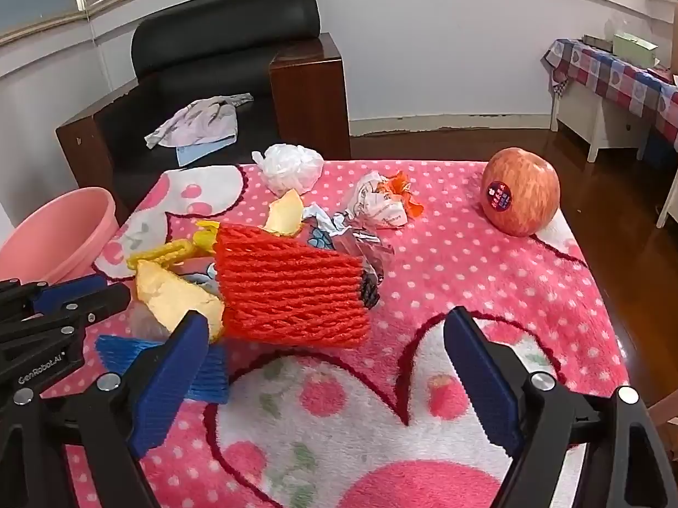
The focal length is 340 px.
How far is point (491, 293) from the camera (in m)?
0.24
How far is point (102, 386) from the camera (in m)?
0.06
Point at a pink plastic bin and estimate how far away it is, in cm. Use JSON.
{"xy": [56, 243], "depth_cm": 42.1}
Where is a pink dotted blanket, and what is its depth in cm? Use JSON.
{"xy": [359, 459], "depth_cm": 16.1}
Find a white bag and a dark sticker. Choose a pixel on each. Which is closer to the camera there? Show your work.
White bag: at (286, 166), depth ≈ 34.9 cm
Dark sticker: at (500, 193), depth ≈ 27.3 cm
Compare the depths: 27.3 < 34.9
Closer: dark sticker
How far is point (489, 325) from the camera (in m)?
0.22
